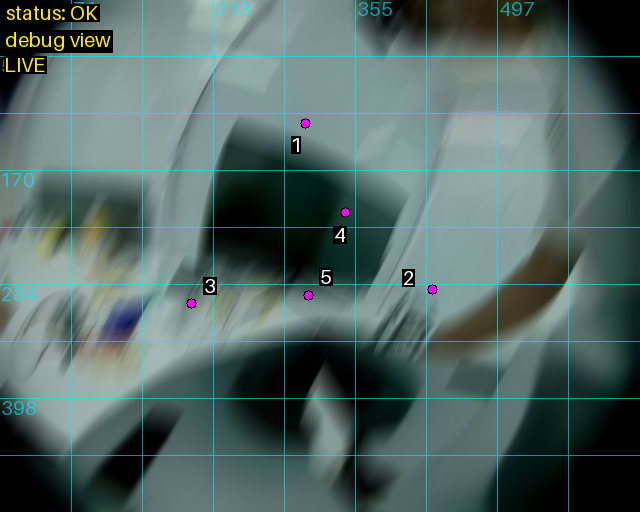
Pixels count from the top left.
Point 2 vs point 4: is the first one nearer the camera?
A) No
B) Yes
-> A
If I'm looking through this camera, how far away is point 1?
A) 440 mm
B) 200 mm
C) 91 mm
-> A
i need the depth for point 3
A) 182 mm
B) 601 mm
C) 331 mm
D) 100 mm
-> C
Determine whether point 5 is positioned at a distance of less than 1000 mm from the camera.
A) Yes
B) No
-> A
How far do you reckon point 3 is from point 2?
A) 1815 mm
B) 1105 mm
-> B
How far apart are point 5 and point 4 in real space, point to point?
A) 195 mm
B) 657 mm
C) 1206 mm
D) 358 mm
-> D
